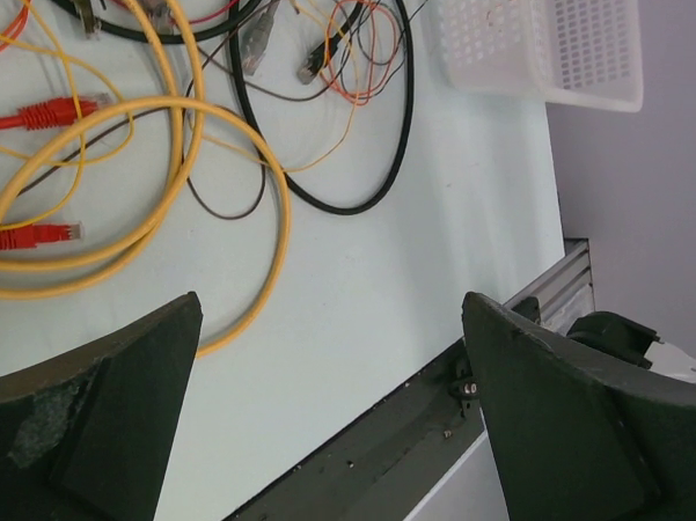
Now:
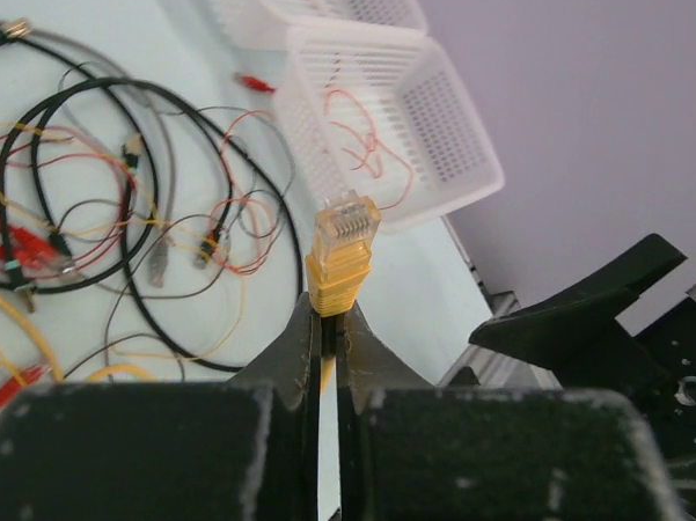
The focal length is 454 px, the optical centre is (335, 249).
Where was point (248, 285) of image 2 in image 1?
[353, 115]
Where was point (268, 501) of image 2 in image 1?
on the gripper
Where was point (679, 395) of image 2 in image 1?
out of view
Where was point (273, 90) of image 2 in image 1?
out of view
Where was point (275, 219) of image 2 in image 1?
[395, 47]
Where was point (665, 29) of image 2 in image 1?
out of view
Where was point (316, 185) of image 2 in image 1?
[456, 23]
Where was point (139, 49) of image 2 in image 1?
out of view
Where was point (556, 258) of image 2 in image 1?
[660, 214]
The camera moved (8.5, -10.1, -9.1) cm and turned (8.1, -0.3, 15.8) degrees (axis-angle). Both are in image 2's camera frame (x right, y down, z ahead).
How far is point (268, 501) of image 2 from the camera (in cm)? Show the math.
In image 1: it moves with the camera, so can't triangulate
Estimated depth ~ 4.2 cm
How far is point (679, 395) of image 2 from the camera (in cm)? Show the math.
In image 1: out of view, so can't triangulate
Estimated depth ~ 23.3 cm
